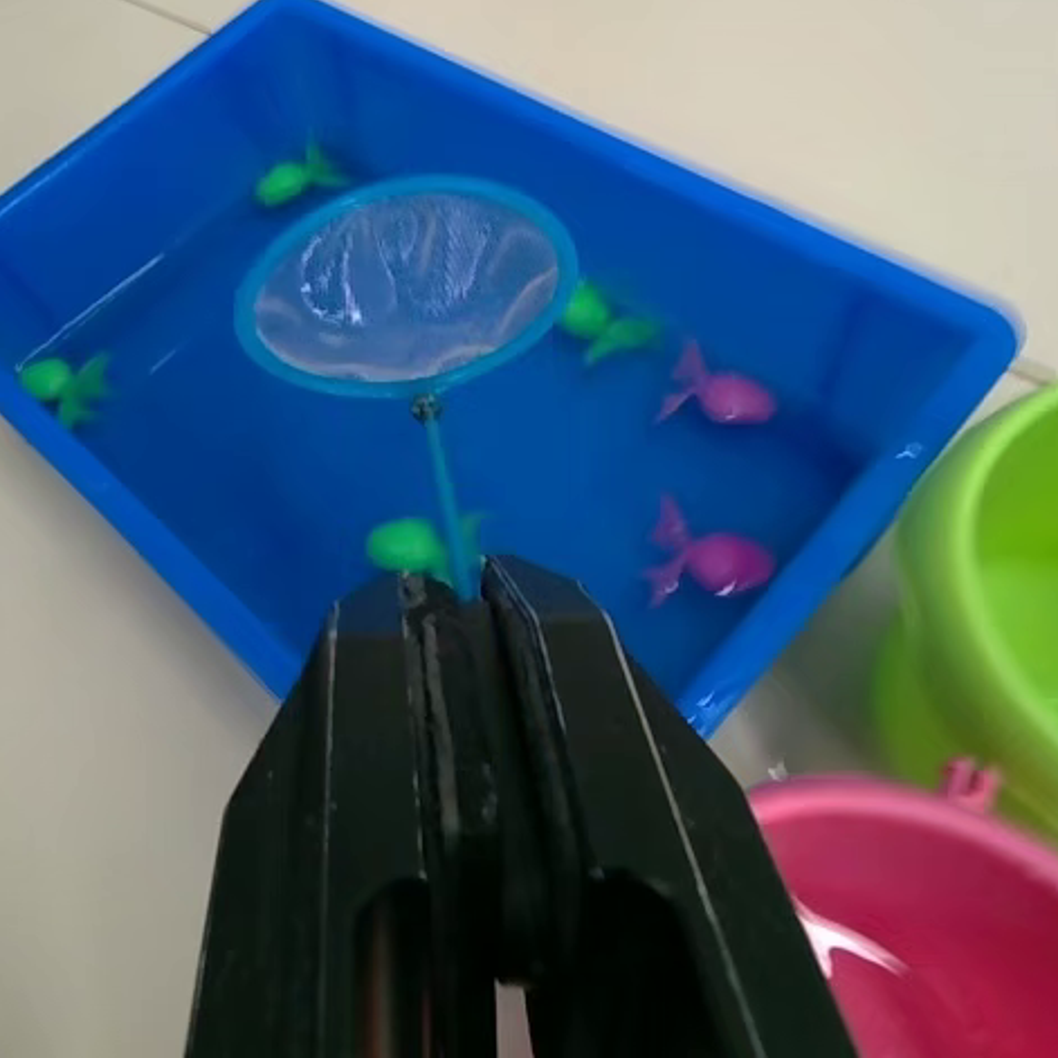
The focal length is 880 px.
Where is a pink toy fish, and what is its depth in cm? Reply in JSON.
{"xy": [735, 400], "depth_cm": 25.5}
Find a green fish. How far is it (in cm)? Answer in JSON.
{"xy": [290, 180], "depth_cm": 35.5}
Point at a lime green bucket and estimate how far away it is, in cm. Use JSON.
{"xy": [1009, 677], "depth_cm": 14.9}
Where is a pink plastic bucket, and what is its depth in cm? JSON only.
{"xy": [944, 962], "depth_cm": 16.5}
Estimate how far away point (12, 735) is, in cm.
27.1
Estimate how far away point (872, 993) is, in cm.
17.4
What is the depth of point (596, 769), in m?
0.06
